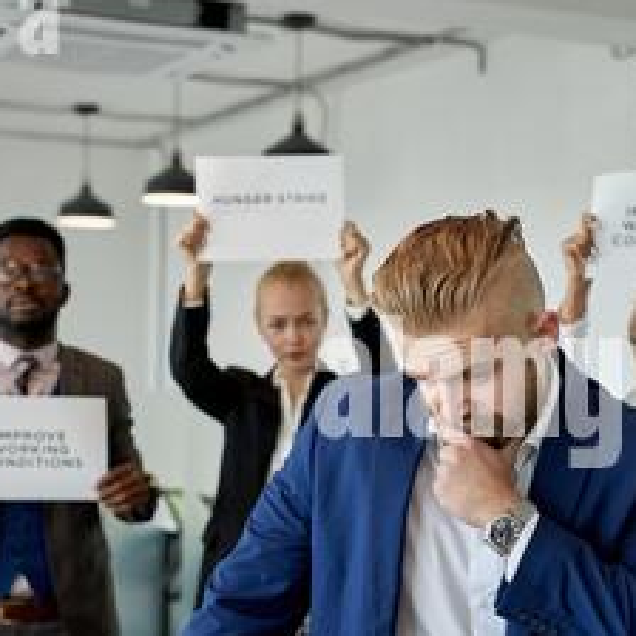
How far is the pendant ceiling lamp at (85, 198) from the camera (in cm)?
341.5
